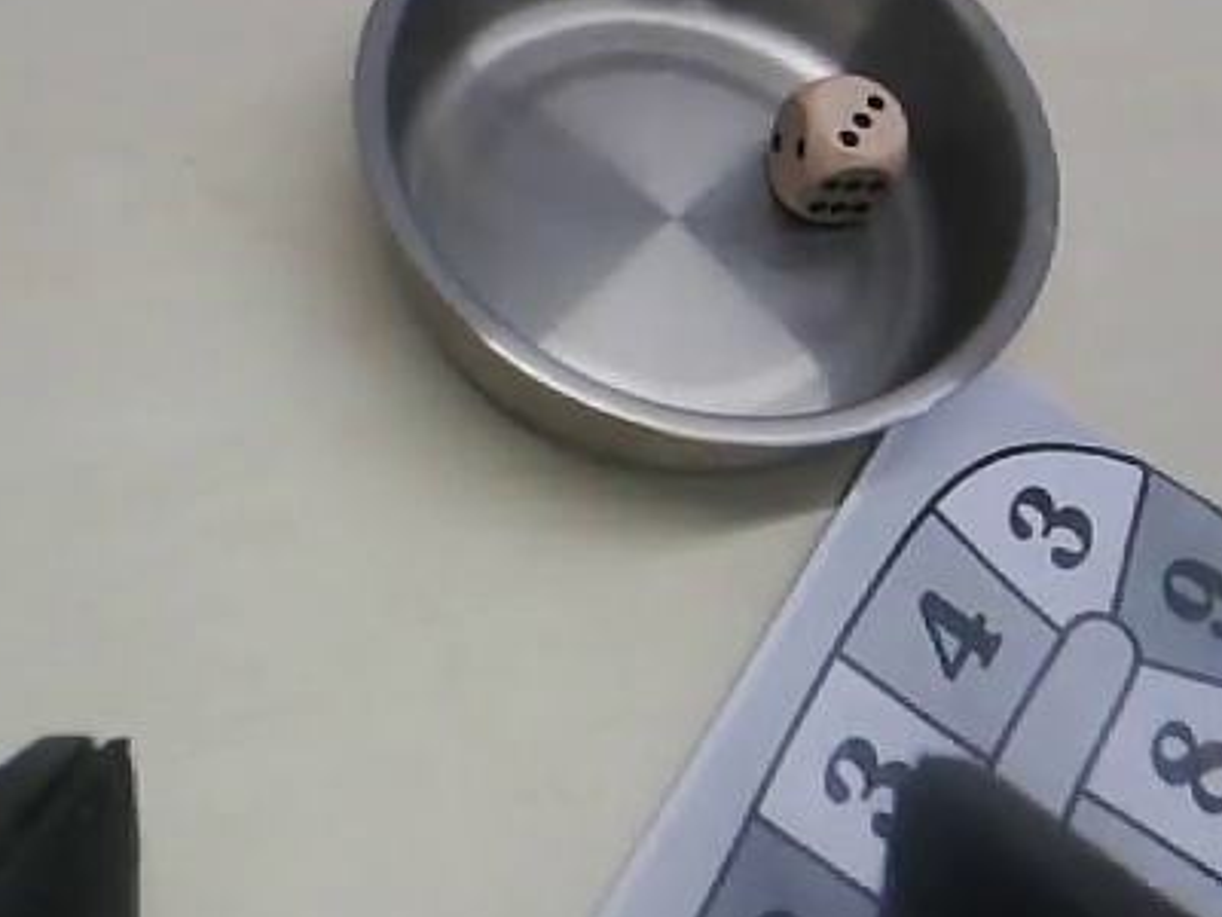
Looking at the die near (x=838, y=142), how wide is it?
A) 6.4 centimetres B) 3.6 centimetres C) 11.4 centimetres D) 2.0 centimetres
B
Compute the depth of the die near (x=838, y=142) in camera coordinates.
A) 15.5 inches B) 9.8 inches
A
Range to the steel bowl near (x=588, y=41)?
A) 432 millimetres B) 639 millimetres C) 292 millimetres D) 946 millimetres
A
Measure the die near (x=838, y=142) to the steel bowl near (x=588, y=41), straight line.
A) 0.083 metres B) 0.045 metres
A
